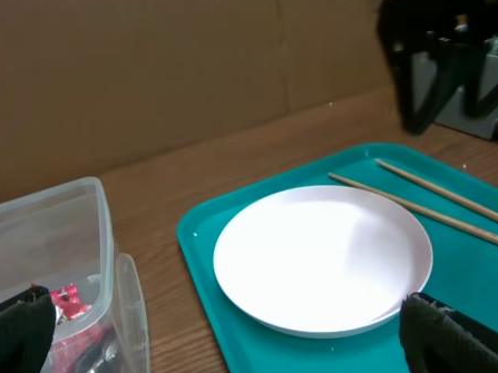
In the gripper's forward direction, the gap from the tips to the plate at column 323, row 257 measures 19 cm.
